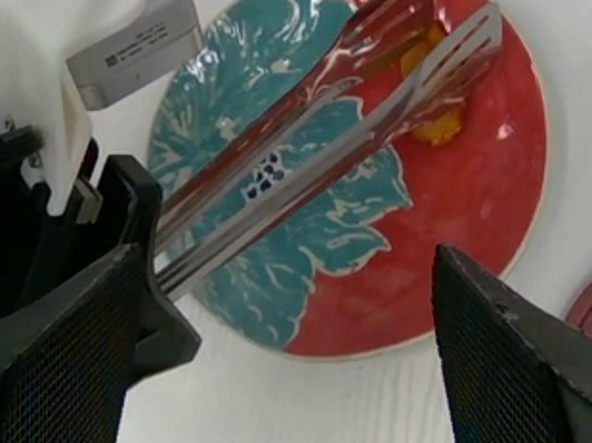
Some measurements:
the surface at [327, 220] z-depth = 15.3 in
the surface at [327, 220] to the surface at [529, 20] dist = 5.9 in
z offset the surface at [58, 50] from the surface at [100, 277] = 2.5 in
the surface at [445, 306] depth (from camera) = 5.3 in
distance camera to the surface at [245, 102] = 16.5 in
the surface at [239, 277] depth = 15.4 in
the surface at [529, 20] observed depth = 15.1 in
